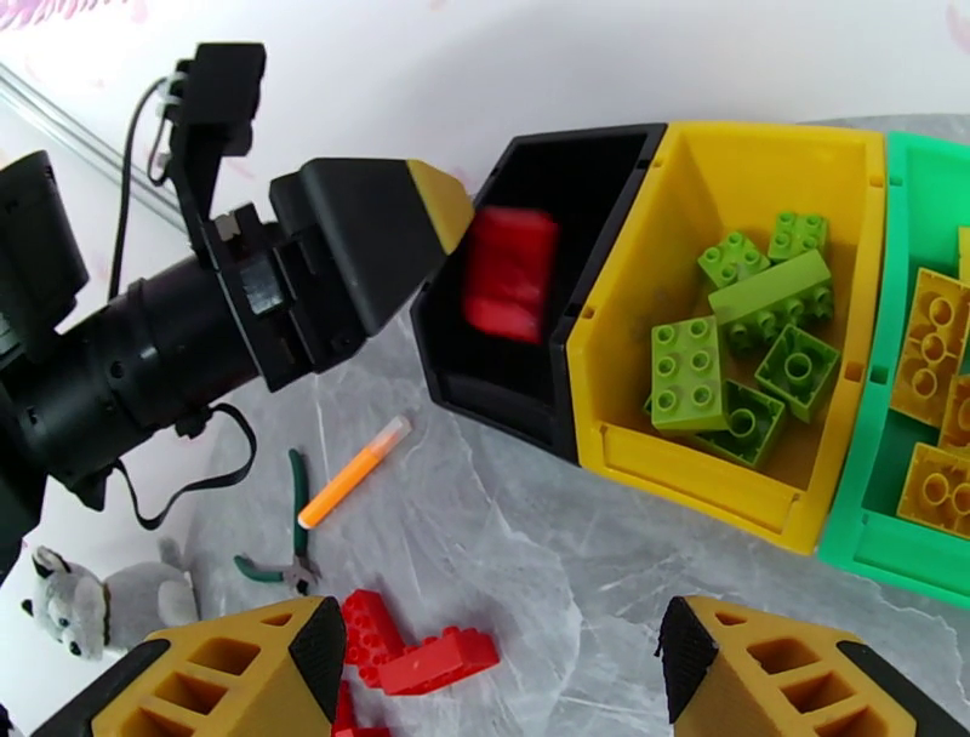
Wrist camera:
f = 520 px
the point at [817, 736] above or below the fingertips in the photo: Below.
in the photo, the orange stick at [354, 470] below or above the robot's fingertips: Above.
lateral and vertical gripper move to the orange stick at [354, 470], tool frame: Left 4 in, down 6 in.
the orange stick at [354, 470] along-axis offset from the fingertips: 9 in.
